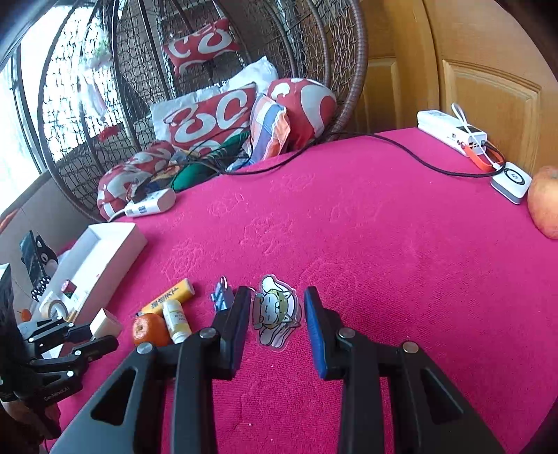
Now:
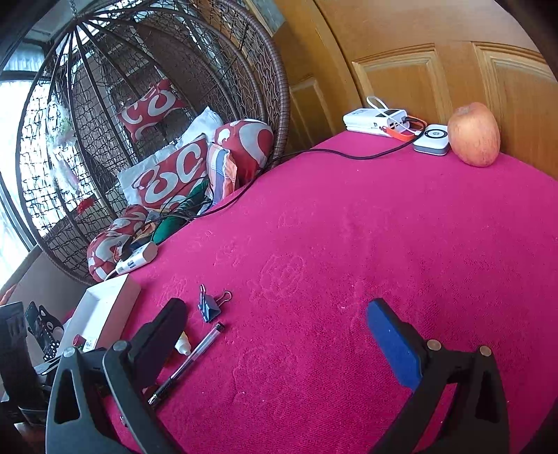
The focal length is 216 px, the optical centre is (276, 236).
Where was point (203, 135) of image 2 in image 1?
[253, 84]
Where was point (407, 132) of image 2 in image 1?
[484, 159]
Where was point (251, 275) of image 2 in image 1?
[287, 277]
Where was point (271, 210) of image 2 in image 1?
[323, 194]
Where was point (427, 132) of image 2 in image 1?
[506, 170]
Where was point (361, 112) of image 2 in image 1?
[439, 115]
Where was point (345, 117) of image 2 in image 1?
[420, 114]
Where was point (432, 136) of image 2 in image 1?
[511, 177]
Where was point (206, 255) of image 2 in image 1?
[233, 226]
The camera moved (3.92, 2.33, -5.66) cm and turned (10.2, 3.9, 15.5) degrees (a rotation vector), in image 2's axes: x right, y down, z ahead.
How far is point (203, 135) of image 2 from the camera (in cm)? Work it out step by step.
Match in image 1: (253, 84)
Lens distortion: too large to triangulate
Depth by eye ≈ 79.6 cm
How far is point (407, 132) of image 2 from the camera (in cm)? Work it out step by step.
Match in image 1: (484, 159)
Lens distortion: too large to triangulate
Depth by eye ≈ 29.8 cm
